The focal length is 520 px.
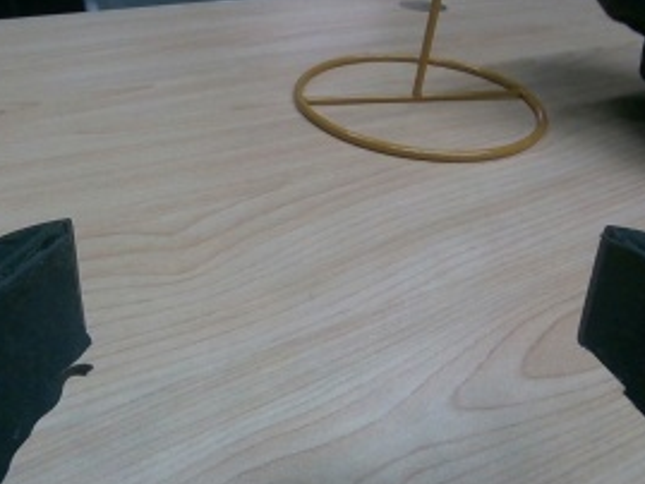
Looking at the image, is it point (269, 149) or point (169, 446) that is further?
point (269, 149)

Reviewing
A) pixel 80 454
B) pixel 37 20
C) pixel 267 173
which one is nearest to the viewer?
pixel 80 454

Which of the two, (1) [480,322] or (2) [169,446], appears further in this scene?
(1) [480,322]

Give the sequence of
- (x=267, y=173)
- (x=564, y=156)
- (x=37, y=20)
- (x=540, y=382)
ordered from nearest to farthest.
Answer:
(x=540, y=382) → (x=267, y=173) → (x=564, y=156) → (x=37, y=20)

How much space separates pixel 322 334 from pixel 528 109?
245 millimetres

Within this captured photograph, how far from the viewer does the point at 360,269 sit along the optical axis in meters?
0.210

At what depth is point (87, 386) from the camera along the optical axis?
15.6 cm

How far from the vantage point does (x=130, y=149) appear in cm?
27.0

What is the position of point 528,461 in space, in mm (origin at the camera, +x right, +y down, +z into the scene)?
(57, 61, 152)

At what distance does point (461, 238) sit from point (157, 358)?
137 millimetres

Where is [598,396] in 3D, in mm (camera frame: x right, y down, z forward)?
(86, 48, 171)

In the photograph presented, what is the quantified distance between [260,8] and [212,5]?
49 mm

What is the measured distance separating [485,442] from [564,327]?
0.205ft

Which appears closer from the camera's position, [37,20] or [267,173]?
[267,173]

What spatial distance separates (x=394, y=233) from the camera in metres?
0.229

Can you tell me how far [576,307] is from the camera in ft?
0.663

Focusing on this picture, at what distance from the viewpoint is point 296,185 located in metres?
0.255

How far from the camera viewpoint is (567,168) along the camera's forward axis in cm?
28.8

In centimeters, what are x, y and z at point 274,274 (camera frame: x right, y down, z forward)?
(-1.9, 1.2, 20.3)

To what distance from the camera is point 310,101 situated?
0.330m

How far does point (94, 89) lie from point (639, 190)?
1.058 feet

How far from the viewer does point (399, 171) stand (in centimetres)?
27.3

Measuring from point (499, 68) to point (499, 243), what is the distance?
0.760ft
